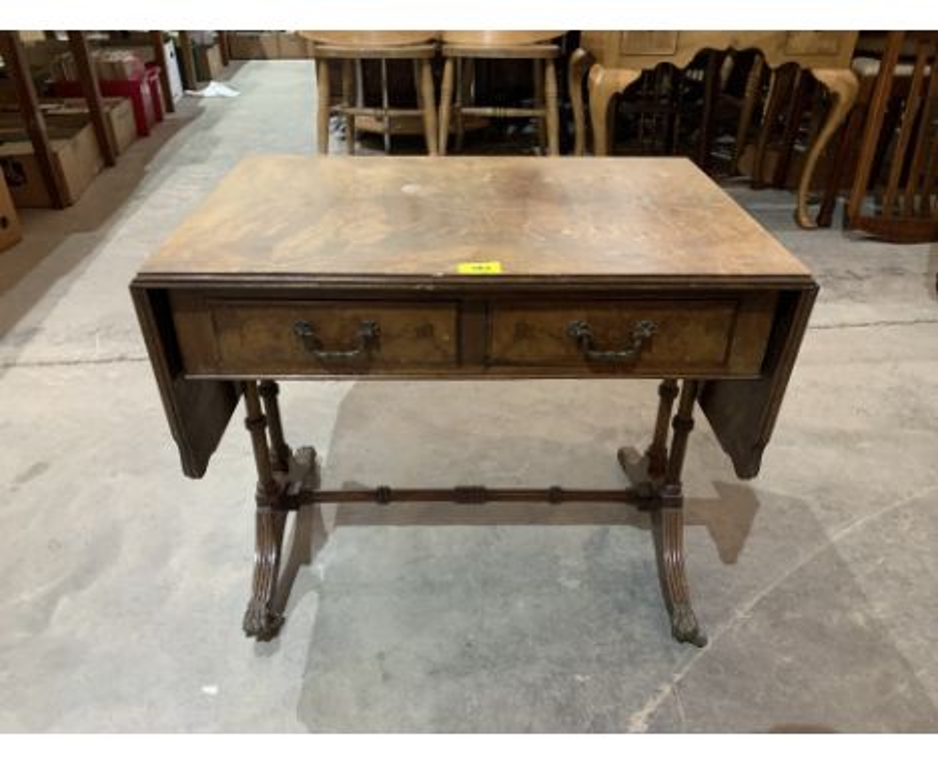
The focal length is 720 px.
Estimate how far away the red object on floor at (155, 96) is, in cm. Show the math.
Endpoints: (151, 63), (160, 122)
Real span ~ 39.0 cm
Span in the image = sqrt((160 - 151)**2 + (122 - 63)**2) = 60 px
Distance = focal length * real span / span in the image = 720 * 39.0 / 60 = 468.0 cm
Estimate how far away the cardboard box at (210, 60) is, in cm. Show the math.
Endpoints: (205, 45), (211, 80)
Real span ~ 30.0 cm
Span in the image = sqrt((211 - 205)**2 + (80 - 45)**2) = 36 px
Distance = focal length * real span / span in the image = 720 * 30.0 / 36 = 600.0 cm
